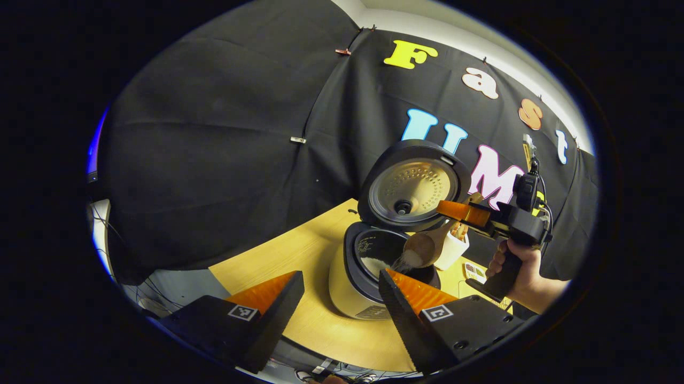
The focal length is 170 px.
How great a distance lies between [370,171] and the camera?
0.34 metres

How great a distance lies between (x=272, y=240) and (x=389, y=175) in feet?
1.23

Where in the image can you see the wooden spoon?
[422,248]

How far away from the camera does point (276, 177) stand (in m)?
0.90

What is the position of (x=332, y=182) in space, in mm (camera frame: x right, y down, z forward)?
(-54, -88, 974)

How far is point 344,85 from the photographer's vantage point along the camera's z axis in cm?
82.3

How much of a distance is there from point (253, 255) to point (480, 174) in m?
1.03

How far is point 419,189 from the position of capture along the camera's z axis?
1.166 ft

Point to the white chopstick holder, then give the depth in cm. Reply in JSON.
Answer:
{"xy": [451, 251], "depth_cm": 51.6}

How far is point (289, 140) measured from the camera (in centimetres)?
85.3

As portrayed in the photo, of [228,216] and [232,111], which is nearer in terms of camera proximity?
[232,111]

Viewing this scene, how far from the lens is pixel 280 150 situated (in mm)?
832

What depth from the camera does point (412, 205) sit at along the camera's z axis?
0.39 m

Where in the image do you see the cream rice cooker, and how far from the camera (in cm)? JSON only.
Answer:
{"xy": [347, 288], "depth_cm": 25.0}

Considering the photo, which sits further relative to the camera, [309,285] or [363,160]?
[363,160]

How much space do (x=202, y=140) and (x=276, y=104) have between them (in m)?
0.38

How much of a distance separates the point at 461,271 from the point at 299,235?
0.74 m

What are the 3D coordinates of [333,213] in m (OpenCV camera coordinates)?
(-0.035, 0.087, 0.721)

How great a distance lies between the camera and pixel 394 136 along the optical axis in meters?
0.81

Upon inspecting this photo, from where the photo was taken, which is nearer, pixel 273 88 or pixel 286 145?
pixel 273 88
